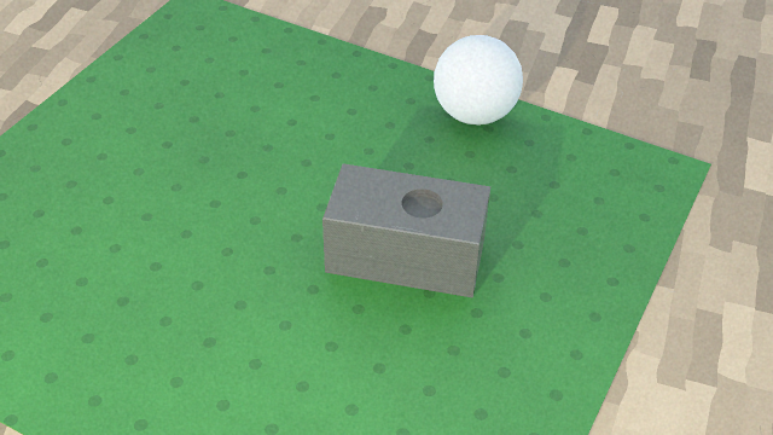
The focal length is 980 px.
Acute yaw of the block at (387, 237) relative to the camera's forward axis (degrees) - 79 deg
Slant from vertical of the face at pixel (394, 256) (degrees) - 0 deg
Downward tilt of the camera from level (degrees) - 46 deg
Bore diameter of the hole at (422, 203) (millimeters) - 17 millimetres
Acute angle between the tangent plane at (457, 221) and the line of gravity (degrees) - 90 deg
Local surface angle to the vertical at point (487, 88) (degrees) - 26 deg
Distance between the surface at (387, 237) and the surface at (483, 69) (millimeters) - 107 millimetres
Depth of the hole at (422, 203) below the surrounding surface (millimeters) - 4 millimetres
